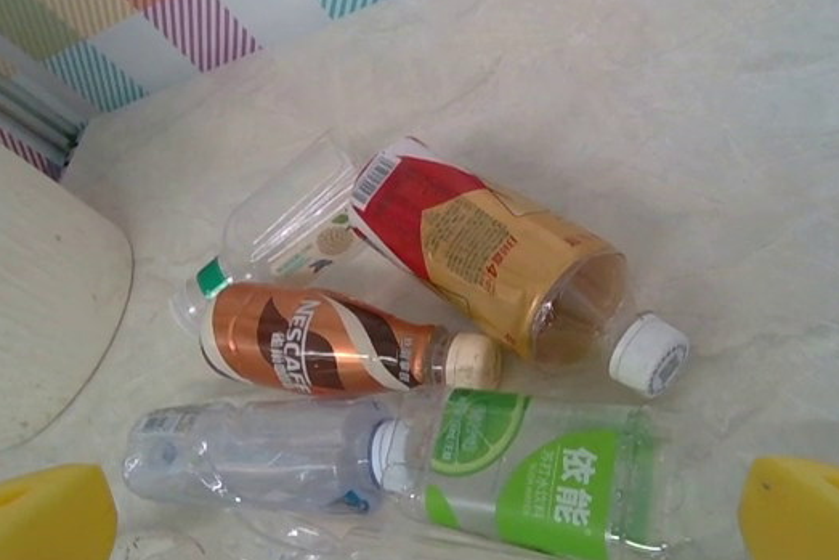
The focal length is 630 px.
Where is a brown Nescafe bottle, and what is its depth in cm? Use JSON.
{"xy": [302, 340], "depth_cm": 32.0}
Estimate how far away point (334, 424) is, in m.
0.297
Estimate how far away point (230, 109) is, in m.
0.588
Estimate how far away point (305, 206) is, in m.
0.374
